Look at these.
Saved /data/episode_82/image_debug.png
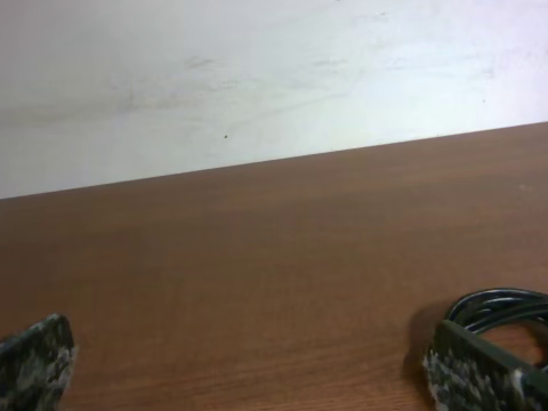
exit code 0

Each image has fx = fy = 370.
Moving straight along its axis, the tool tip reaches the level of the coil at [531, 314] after 136 mm.
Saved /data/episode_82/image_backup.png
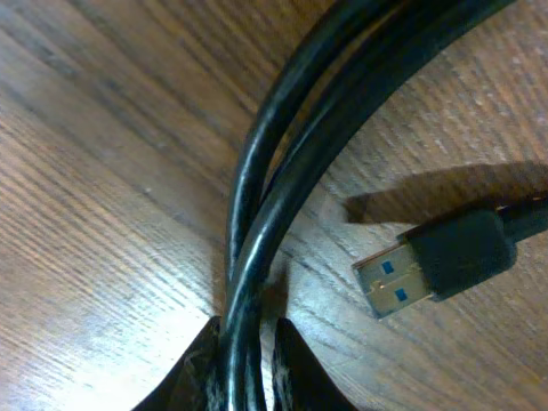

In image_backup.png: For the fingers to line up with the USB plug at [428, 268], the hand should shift 40 mm right.
